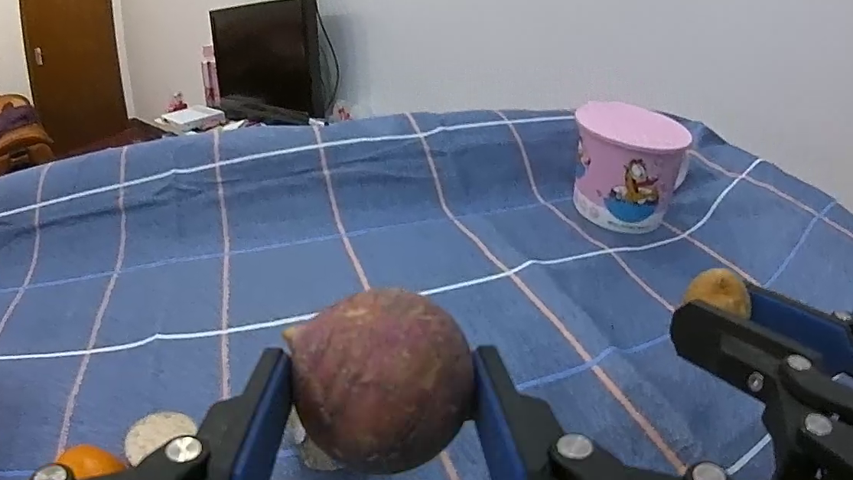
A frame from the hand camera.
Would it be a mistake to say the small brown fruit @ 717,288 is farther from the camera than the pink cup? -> yes
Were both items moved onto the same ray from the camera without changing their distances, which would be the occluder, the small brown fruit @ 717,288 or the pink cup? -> the small brown fruit
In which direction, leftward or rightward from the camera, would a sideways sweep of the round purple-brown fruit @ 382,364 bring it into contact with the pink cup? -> rightward
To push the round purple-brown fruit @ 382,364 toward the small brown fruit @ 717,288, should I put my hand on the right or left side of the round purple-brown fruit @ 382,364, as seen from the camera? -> left
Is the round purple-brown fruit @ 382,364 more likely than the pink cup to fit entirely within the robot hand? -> yes
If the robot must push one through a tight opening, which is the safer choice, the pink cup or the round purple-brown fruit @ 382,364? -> the round purple-brown fruit
